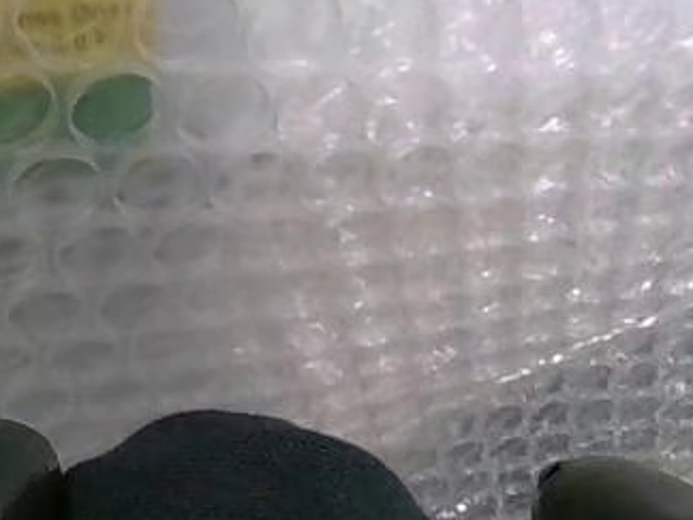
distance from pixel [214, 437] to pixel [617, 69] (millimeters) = 68
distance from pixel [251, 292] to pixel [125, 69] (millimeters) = 37
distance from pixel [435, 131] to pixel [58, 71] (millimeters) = 46
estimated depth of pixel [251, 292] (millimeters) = 114
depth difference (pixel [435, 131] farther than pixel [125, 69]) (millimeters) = 23
